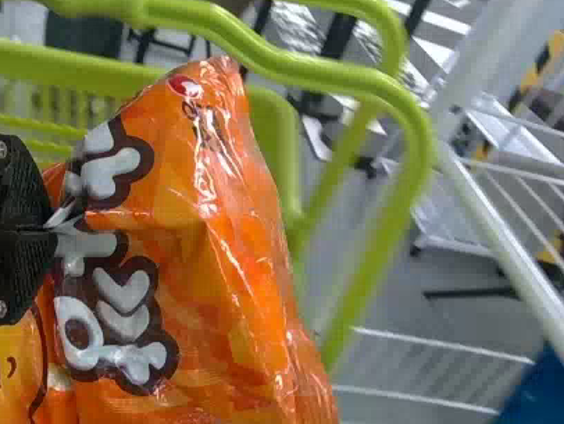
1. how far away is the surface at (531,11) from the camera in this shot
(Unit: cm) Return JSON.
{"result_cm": 27.9}
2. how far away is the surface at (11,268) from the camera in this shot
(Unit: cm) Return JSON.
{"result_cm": 14.8}
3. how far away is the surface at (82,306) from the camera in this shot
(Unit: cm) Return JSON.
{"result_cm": 18.3}
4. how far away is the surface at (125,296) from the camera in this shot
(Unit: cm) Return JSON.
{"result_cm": 18.3}
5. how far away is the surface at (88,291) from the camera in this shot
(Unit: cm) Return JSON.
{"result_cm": 18.4}
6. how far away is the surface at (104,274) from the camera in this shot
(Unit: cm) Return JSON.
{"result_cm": 18.3}
